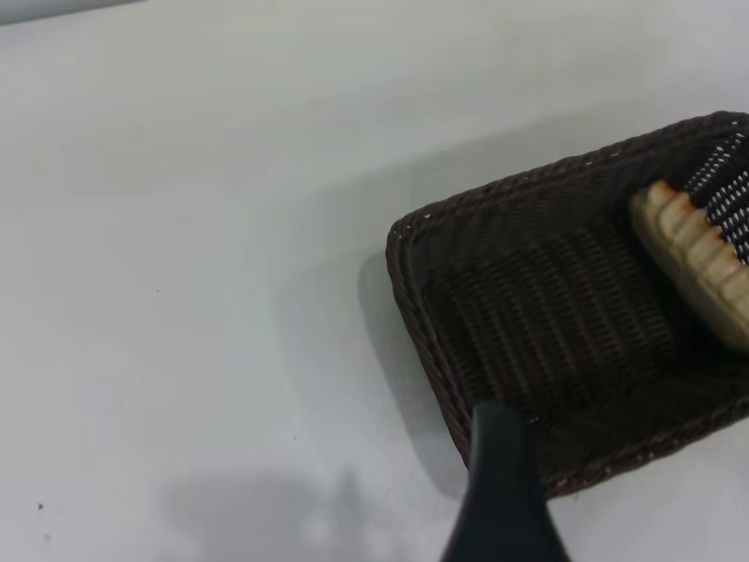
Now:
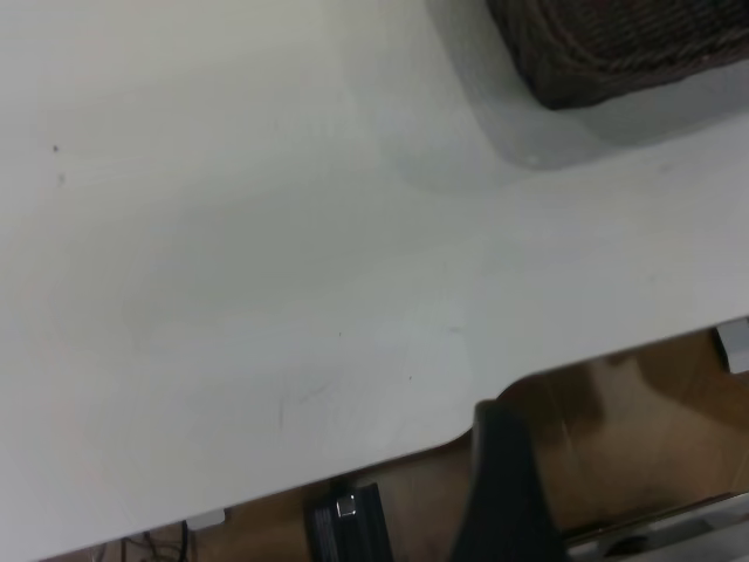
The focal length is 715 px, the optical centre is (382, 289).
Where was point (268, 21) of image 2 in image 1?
[228, 368]
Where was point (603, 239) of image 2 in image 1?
out of view
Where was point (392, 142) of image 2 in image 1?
[339, 486]
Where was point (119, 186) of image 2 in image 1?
[92, 548]
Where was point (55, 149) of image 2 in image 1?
[33, 512]
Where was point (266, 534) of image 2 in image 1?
out of view
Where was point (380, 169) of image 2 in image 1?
[329, 515]
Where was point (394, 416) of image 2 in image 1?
out of view
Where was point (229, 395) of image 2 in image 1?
out of view
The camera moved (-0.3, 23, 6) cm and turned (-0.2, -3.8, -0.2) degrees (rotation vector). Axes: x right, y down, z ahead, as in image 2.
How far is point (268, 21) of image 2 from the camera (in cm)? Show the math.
Match in image 1: (228, 368)
Lens distortion: small
Without the rotation = (228, 368) rotated by (0.2, 3.8, 0.2) degrees = (277, 364)
Parallax in y = 364 − 21 = 343 px
Pixels from centre = 364 − 289 = 75 px
Depth = (focal length × move down − pixels from centre × move ahead) ÷ parallax = (715 × 23 − 75 × 6) ÷ 343 = (16445 − 450) ÷ 343 = 15995 ÷ 343 = 46.6 cm
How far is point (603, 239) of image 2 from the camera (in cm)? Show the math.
Match in image 1: out of view, so can't triangulate
Estimated depth ≈ 43.8 cm
